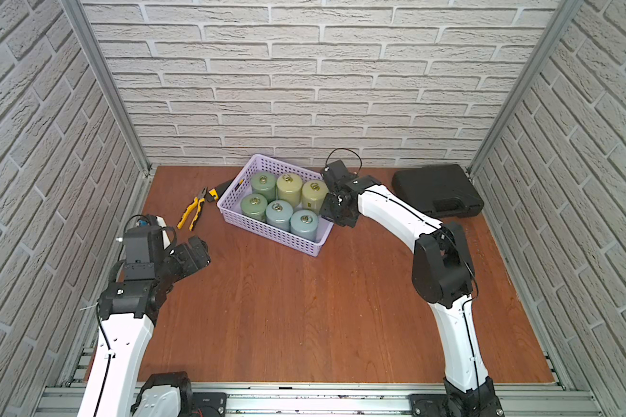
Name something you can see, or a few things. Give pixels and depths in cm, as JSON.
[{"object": "black plastic tool case", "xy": [445, 191], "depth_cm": 108.9}, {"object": "yellow black pliers", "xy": [205, 195], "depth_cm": 112.8}]
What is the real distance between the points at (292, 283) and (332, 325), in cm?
15.5
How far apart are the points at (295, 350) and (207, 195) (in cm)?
55.7
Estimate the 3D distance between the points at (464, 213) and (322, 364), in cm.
63.2
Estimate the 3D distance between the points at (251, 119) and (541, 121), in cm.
83.1
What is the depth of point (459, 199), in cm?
107.1
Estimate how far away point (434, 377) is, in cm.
79.9
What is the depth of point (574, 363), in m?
0.829
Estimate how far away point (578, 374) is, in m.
0.820
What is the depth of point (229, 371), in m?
0.810
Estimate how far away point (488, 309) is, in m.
0.914
